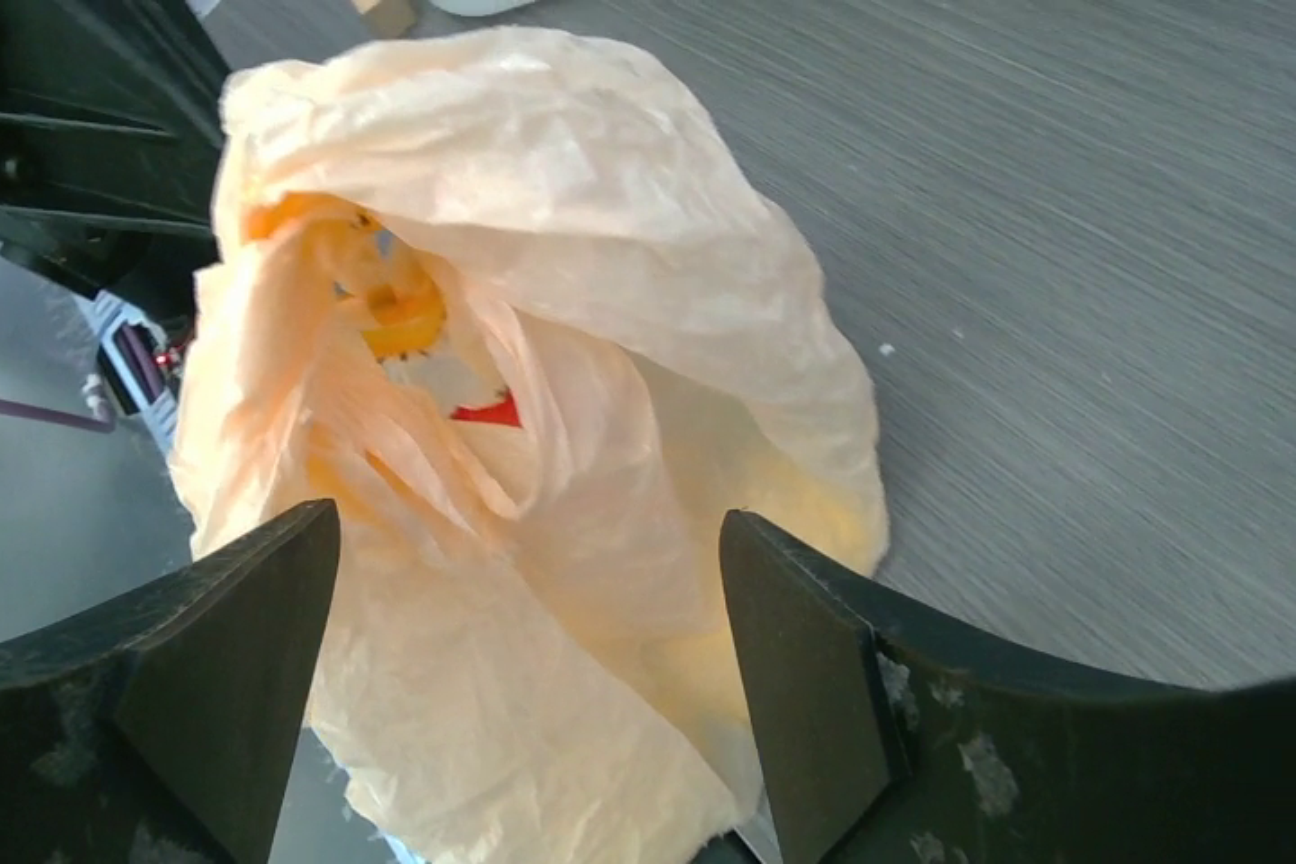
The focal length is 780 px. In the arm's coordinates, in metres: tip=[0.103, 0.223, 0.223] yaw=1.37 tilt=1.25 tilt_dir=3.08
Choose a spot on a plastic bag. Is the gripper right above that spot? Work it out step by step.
Plastic bag: at (693, 324)
Spot straight below the gripper: (725, 627)
Gap right in the picture ≈ 0.034 m (measured parallel to the ground, though from here the point appears left of the landing spot)
Gap up in the picture ≈ 0.041 m
Picture right, in the arm's axes = (cos(yaw), sin(yaw)) = (cos(1.37), sin(1.37)) = (0.199, 0.980)
Picture up, in the arm's axes = (-sin(yaw), cos(yaw)) = (-0.980, 0.199)
Move = gap right · picture right + gap up · picture up = 0.034 · (0.199, 0.980) + 0.041 · (-0.980, 0.199) = (-0.033, 0.041) m
New position = tip + move = (0.103, 0.223) + (-0.033, 0.041) = (0.070, 0.264) m
Distance to move = √((-0.033)² + 0.041²) = 0.053 m
Lined up (within 0.02 m)? 0.053 ≥ 0.02, so no
